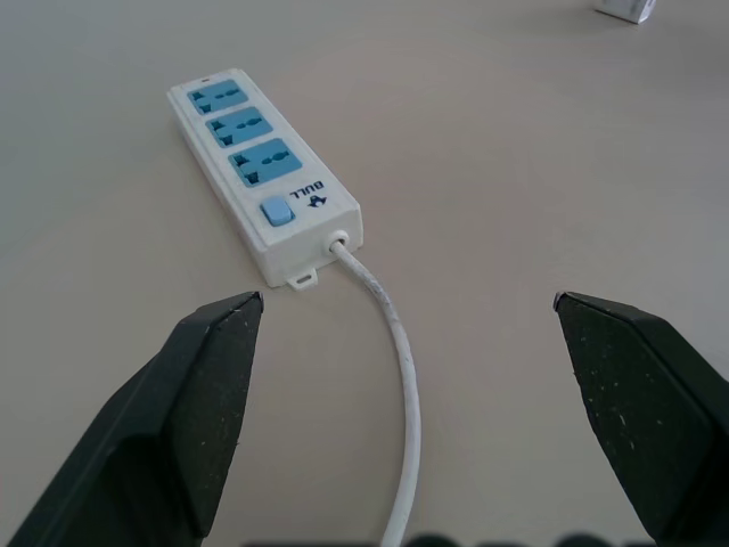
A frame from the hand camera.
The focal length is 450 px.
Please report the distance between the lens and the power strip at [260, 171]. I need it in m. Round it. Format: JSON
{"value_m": 0.24}
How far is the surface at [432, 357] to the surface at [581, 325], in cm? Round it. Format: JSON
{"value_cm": 13}
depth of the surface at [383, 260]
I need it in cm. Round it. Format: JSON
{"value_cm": 25}
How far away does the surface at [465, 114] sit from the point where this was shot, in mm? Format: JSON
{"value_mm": 330}
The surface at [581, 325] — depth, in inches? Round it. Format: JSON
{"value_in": 4}
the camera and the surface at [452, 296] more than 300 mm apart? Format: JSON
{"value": false}
